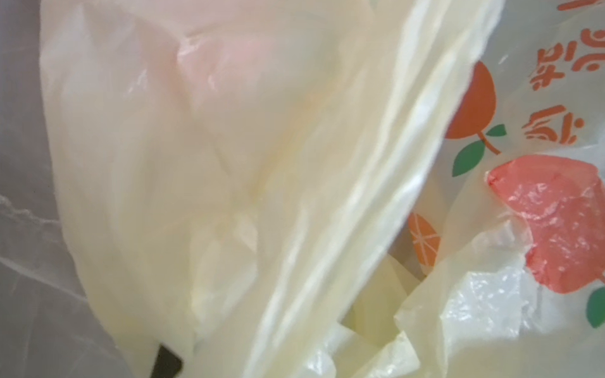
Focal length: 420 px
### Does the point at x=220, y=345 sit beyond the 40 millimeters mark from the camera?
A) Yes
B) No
A) Yes

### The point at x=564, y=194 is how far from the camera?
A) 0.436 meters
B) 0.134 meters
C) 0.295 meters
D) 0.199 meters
D) 0.199 meters

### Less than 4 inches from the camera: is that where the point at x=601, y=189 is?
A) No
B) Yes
A) No

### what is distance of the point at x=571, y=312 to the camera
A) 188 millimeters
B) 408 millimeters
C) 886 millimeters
A) 188 millimeters

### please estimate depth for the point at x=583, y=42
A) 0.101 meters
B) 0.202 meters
B) 0.202 meters

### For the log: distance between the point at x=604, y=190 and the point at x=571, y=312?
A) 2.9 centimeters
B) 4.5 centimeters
B) 4.5 centimeters

